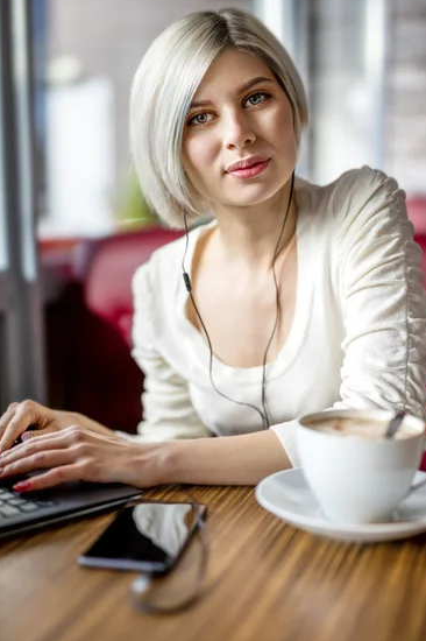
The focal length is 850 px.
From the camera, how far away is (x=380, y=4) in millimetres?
4341

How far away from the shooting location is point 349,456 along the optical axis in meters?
0.78

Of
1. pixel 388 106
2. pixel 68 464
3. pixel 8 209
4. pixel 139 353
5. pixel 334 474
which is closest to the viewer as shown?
pixel 334 474

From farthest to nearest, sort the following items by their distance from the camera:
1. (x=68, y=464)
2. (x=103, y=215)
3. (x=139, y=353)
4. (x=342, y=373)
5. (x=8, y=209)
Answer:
1. (x=103, y=215)
2. (x=8, y=209)
3. (x=139, y=353)
4. (x=342, y=373)
5. (x=68, y=464)

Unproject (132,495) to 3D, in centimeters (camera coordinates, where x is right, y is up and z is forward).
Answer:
(-9, -20, 96)

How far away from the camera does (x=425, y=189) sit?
4517mm

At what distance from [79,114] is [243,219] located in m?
1.66

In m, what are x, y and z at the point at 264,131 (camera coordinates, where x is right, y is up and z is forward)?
(0.08, 0.31, 1.38)

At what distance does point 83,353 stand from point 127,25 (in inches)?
57.7

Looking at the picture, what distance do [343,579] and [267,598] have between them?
0.08 m

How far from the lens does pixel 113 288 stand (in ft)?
7.42

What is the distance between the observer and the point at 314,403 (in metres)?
1.44

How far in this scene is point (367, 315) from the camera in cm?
126

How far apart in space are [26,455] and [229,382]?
50 cm

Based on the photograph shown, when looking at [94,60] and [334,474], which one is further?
[94,60]

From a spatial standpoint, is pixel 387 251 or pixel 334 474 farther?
pixel 387 251

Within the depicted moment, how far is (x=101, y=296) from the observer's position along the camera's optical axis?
2.29 m

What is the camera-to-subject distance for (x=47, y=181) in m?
2.51

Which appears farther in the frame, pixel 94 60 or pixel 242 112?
pixel 94 60

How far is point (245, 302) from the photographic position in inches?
59.6

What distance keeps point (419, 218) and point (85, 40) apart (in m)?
1.38

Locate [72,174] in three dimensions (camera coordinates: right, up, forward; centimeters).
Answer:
(-49, 51, 298)

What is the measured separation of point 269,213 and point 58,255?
1103 mm
